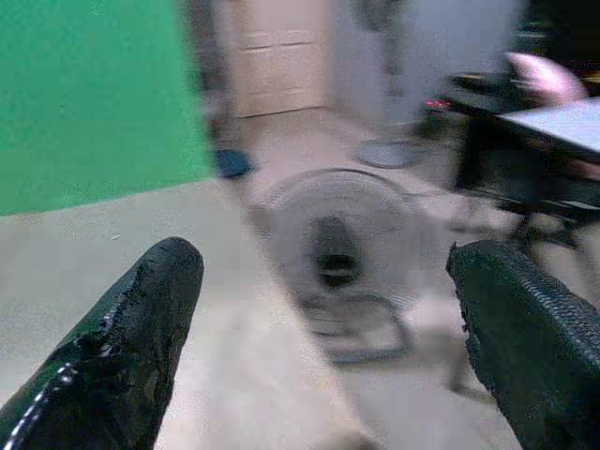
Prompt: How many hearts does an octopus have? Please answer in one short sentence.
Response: An octopus has three hearts.

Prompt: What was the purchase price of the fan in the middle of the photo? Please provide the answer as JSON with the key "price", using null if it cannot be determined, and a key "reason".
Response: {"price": null, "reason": "The purchase price cannot be determined from the photo."}

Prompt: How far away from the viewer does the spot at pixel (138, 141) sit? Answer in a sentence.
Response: That's 41.0 centimetres.

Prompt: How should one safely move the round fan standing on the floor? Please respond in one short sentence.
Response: Switch it off and unplug it, then lift it by its stand or frame, keeping clear of the blades.

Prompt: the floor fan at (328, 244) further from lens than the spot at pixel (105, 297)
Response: Yes.

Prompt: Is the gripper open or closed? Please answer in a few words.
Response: The gripper is open.

